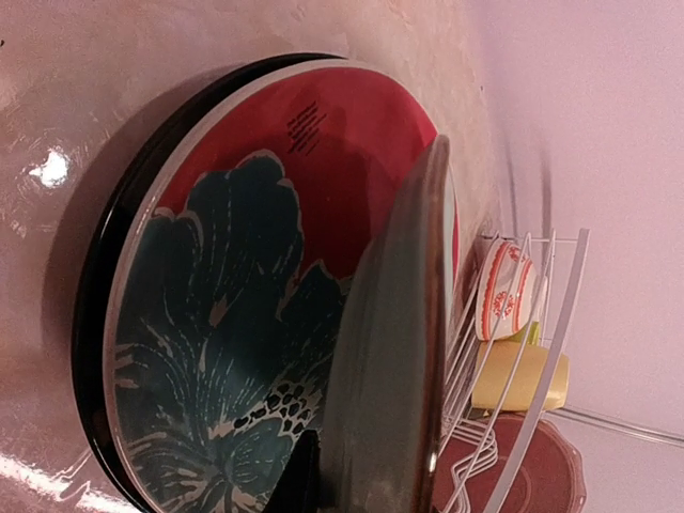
measured distance the teal-and-red patterned plate near x=215, y=278 to pixel x=504, y=442 (inches) ... 13.8
the teal-and-red patterned plate near x=215, y=278 vs pixel x=639, y=140 nearer camera ... teal-and-red patterned plate near x=215, y=278
pixel x=504, y=442 camera distance (inches) ... 13.0
pixel x=189, y=270 camera distance (inches) ... 3.9
pixel x=527, y=292 camera depth (inches) ... 13.5
distance between pixel x=639, y=140 and pixel x=306, y=459 (inches) ... 16.7
